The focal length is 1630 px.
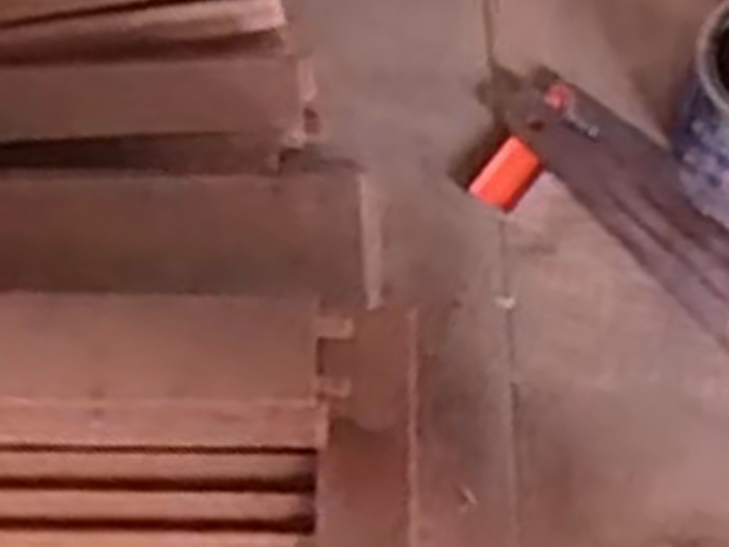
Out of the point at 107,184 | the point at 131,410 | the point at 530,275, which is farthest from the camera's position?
the point at 530,275

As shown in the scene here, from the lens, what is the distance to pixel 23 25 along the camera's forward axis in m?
1.302

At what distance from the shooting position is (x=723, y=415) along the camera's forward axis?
4.054 feet

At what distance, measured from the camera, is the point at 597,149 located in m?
1.311

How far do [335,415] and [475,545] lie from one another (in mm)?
244

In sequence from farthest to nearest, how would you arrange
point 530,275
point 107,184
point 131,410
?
point 530,275, point 107,184, point 131,410

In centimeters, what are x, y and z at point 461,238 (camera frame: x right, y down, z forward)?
(7.7, -2.7, 128.9)

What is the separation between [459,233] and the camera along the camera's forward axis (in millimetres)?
1290

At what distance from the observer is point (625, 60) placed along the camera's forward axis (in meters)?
1.353

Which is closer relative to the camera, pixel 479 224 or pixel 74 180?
pixel 74 180

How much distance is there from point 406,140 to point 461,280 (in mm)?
124

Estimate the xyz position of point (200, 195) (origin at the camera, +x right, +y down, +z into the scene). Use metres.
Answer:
(-0.113, -0.053, 1.129)

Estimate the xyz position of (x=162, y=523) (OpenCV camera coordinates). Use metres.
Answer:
(-0.127, 0.158, 1.015)

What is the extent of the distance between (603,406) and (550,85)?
0.888 ft

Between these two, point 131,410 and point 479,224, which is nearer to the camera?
point 131,410

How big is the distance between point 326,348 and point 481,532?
260 millimetres

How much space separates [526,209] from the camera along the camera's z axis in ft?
4.266

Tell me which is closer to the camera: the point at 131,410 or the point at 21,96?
the point at 131,410

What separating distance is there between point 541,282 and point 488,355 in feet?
0.240

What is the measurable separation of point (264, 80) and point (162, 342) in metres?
0.351

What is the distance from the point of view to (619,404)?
1243 mm

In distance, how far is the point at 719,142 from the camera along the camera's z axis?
127.4cm

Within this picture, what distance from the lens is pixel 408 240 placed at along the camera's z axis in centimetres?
128.7
